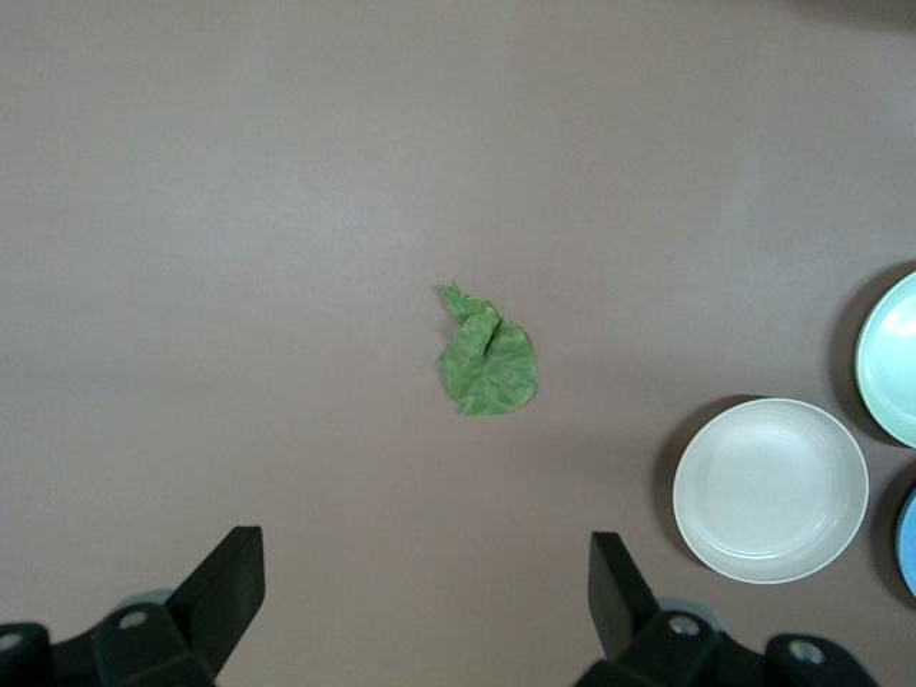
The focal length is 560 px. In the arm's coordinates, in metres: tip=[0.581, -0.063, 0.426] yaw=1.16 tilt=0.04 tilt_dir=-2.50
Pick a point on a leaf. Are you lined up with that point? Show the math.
Leaf: pixel (488, 364)
Spot straight below the gripper: (468, 381)
Gap right in the image ≈ 0.022 m
Gap up in the image ≈ 0.019 m
Image right, in the arm's axes = (cos(yaw), sin(yaw)) = (cos(1.16), sin(1.16)) = (0.399, 0.917)
Image up, in the arm's axes = (-sin(yaw), cos(yaw)) = (-0.917, 0.399)
Move = gap right · image right + gap up · image up = 0.022 · (0.399, 0.917) + 0.019 · (-0.917, 0.399) = (-0.009, 0.028) m
Target = tip + move = (0.581, -0.063) + (-0.009, 0.028) = (0.572, -0.035) m
Distance to move = √((-0.009)² + 0.028²) = 0.029 m
Lined up (within 0.02 m)? 0.029 ≥ 0.02, so no
